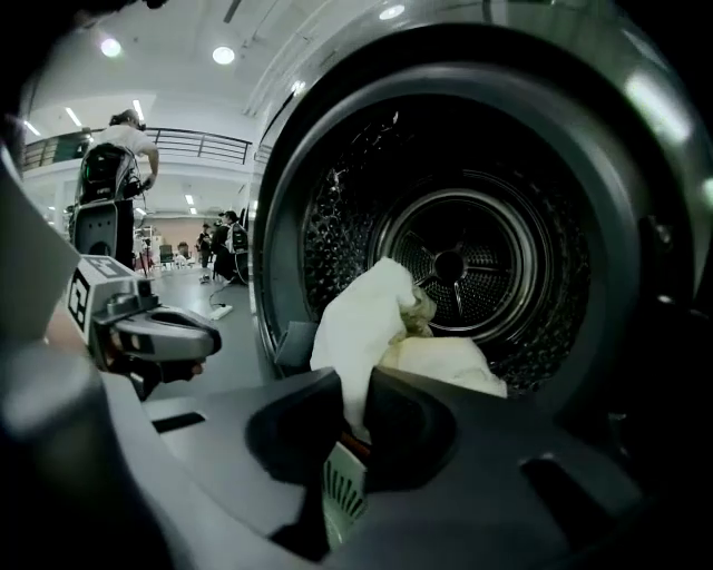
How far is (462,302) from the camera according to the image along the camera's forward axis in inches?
18.72

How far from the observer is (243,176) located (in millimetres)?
3616

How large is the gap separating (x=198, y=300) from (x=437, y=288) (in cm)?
201.4

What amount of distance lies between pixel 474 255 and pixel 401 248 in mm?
254

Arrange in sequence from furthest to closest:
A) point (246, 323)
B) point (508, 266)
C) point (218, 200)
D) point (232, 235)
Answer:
point (218, 200), point (232, 235), point (246, 323), point (508, 266)

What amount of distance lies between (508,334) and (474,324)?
10.8 cm

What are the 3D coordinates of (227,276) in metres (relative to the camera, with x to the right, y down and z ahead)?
(-1.818, -0.081, 2.069)

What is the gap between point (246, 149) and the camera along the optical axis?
11.227ft

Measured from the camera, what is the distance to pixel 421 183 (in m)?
0.477

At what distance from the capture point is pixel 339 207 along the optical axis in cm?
45.7

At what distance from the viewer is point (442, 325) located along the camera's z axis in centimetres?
52.3

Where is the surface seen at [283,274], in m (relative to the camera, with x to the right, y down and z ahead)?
(-0.132, -0.015, 0.296)

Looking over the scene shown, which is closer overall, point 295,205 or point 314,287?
point 295,205

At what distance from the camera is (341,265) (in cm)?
55.7

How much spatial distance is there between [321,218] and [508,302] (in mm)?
576

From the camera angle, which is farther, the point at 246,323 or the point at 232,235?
the point at 232,235

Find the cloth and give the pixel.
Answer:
(368, 323)

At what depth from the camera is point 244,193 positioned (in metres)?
3.698
